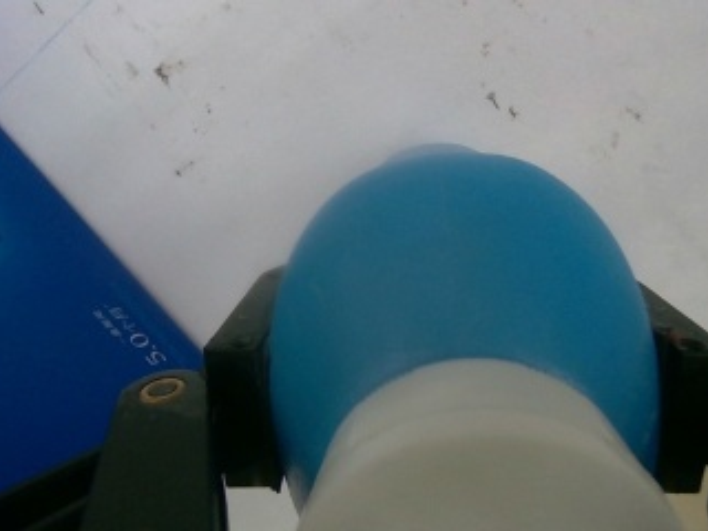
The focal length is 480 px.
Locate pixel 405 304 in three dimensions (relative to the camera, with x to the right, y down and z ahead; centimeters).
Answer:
(0.8, 0.6, 7.1)

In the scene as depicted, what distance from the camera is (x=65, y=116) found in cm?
21.7

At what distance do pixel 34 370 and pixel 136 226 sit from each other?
81 mm

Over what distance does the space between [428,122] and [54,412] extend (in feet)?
0.558

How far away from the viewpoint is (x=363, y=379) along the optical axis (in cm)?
7.0

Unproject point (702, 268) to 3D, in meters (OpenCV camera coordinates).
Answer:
(0.163, 0.002, 0.210)

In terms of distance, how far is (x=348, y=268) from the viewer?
0.254 ft

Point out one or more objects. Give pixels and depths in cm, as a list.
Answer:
- blue box (27, 332): 16.9 cm

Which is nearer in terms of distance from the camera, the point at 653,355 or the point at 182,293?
the point at 653,355

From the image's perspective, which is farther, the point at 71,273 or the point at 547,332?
the point at 71,273

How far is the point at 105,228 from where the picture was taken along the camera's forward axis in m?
0.227

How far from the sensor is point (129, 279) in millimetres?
226

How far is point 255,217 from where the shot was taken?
21.9cm

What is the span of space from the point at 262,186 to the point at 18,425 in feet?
0.394

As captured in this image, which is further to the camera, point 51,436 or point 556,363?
point 51,436

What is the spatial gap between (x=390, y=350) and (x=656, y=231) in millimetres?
193

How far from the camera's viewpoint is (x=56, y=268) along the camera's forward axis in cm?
19.6

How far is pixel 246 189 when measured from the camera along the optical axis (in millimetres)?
216
